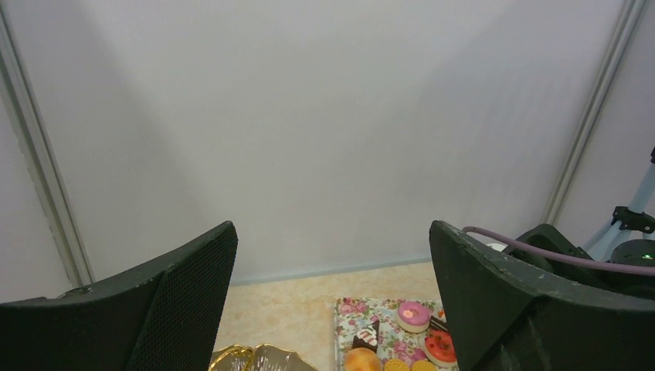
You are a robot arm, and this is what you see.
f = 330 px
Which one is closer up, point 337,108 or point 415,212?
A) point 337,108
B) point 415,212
A
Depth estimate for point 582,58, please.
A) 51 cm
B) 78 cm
B
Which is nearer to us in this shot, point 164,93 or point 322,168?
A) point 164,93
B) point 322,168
A
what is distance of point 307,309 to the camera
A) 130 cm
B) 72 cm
B
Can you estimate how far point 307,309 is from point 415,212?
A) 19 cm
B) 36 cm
B
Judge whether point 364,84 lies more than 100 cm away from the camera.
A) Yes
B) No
B
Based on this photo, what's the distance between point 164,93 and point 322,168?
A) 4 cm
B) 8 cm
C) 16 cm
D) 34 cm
D
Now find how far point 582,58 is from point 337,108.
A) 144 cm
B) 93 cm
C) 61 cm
C
